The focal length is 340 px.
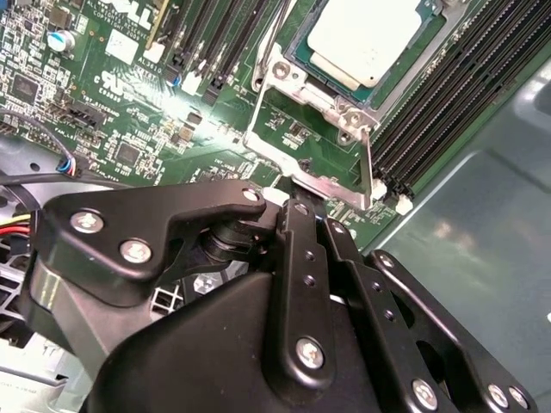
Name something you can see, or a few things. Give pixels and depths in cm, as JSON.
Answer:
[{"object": "smooth grey case wall", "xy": [483, 198], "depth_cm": 17.3}, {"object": "cpu cover", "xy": [331, 85], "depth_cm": 17.4}, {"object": "green motherboard", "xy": [129, 112], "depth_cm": 18.2}, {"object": "thin silver lever", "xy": [366, 163], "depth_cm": 19.1}]

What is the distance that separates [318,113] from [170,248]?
0.398ft

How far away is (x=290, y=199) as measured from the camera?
0.14m

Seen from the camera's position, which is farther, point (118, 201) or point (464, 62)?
point (464, 62)

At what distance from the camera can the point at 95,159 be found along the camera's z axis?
0.644 ft

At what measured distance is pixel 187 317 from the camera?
0.222 ft

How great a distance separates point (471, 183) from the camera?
0.18 meters

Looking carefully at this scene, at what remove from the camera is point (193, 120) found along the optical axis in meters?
0.18

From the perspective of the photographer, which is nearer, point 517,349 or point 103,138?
point 517,349

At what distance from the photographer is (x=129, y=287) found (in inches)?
2.66

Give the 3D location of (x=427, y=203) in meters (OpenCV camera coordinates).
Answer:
(0.093, 0.000, 0.207)

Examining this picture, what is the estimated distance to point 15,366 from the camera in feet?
0.56

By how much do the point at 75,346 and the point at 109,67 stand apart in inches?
5.82

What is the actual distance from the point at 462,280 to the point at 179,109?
6.58 inches

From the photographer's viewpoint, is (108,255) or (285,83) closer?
(108,255)

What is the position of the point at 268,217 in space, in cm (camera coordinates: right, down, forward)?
(-0.2, 0.5, 13.0)

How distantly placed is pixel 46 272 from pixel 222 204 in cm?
4.9

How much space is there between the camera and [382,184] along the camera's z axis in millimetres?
192
